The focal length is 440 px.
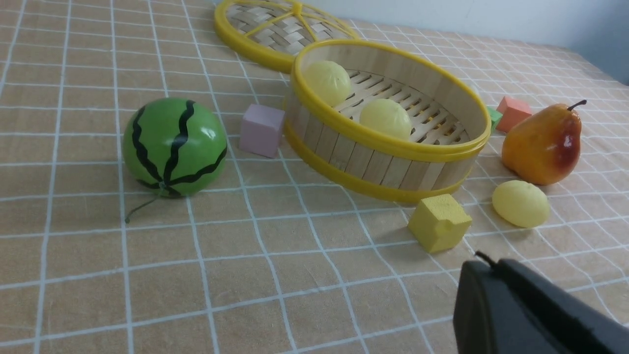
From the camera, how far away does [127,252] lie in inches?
12.03

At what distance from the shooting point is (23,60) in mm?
445

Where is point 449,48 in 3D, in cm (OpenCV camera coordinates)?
(23.9, -24.1, 80.0)

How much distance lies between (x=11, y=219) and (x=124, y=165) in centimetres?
9.1

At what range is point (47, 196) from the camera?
0.324 metres

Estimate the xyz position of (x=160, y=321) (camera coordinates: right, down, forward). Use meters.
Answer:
(-0.096, 0.086, 0.274)

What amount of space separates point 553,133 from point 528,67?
1.375 ft

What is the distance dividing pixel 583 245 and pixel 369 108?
25.8cm

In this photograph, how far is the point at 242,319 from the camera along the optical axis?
28.9cm

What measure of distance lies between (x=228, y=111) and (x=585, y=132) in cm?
53.2

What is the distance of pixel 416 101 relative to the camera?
55.1 centimetres

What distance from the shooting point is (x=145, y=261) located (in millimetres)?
304

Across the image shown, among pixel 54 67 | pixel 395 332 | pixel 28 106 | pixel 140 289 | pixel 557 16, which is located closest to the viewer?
pixel 140 289

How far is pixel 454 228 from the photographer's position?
36.9 cm

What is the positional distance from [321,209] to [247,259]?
92 mm

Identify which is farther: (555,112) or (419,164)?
(555,112)

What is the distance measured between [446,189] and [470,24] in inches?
22.81

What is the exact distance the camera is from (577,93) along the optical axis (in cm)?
79.0

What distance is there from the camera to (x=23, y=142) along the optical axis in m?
0.358

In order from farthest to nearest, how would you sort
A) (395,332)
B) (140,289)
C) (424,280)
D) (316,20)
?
(316,20)
(424,280)
(395,332)
(140,289)

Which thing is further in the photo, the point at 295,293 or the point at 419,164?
the point at 419,164

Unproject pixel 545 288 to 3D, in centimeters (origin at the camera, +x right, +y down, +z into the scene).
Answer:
(5.1, 2.4, 9.9)

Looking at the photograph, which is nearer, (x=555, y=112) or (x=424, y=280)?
(x=424, y=280)
